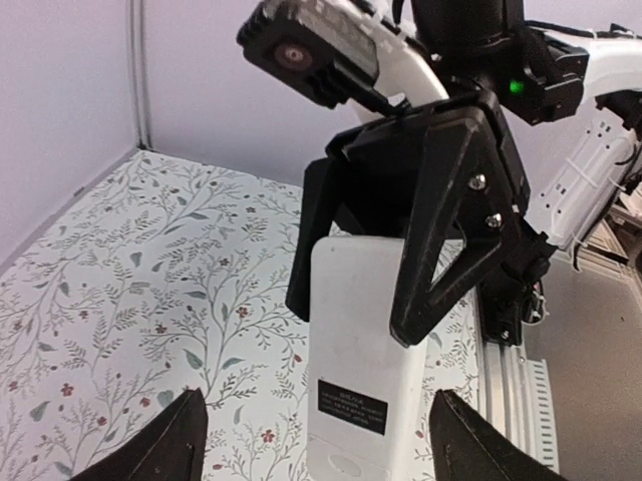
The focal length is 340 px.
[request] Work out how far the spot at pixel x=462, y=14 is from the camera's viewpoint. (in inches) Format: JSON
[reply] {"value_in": 5.8}
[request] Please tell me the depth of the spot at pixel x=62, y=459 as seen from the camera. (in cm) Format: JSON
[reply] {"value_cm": 23.2}
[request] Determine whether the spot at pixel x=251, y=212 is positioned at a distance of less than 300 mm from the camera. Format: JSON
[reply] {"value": false}
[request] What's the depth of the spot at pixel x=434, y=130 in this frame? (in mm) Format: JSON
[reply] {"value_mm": 120}
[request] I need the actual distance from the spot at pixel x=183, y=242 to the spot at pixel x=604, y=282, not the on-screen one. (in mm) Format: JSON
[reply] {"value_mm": 868}
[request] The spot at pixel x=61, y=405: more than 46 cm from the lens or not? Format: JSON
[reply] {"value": false}
